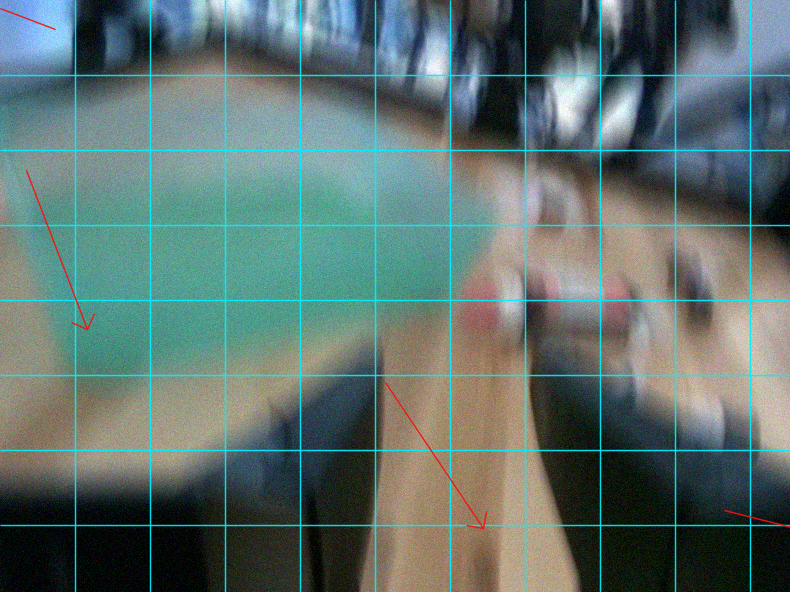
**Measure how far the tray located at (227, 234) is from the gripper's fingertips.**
~12.3 inches

